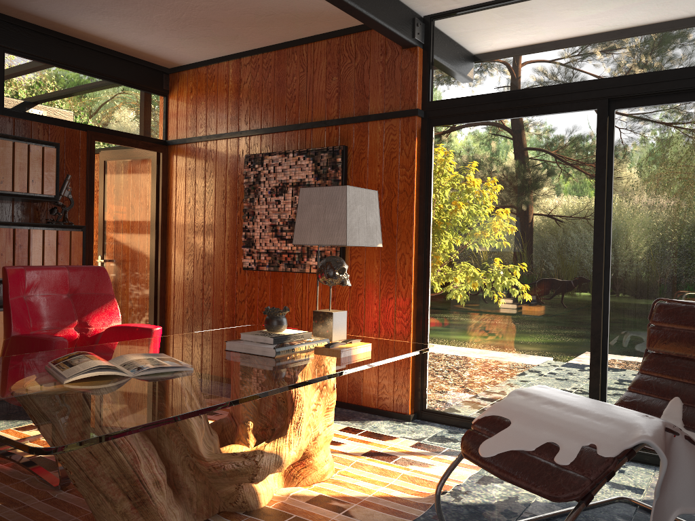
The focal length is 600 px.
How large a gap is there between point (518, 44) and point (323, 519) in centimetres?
277

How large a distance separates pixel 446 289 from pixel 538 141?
103 centimetres

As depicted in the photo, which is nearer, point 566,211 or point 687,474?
point 687,474

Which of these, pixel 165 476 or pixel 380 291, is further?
pixel 380 291

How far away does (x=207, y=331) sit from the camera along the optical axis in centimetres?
312

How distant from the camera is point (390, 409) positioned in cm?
390

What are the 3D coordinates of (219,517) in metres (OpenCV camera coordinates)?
(-0.50, 1.02, 2.38)

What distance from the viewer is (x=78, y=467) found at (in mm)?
1856

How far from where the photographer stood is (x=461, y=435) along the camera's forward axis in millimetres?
3543

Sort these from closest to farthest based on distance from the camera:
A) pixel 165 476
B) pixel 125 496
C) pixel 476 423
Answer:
1. pixel 125 496
2. pixel 165 476
3. pixel 476 423

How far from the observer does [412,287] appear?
3808 mm

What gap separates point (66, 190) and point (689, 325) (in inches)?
151

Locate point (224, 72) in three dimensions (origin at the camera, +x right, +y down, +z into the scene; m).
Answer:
(-0.96, -1.48, 4.74)

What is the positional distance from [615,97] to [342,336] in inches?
76.0

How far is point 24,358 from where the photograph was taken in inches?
89.3

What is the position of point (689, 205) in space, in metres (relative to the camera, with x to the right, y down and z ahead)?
(1.74, -0.28, 3.06)

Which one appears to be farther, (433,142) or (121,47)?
(121,47)

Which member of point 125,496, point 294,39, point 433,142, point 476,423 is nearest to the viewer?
point 125,496

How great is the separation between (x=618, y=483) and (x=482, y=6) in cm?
274

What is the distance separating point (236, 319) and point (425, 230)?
1720 mm

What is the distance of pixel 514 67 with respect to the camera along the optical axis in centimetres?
352

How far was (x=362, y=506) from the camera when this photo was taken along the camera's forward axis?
8.26 feet

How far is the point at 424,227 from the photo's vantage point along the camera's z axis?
383 cm
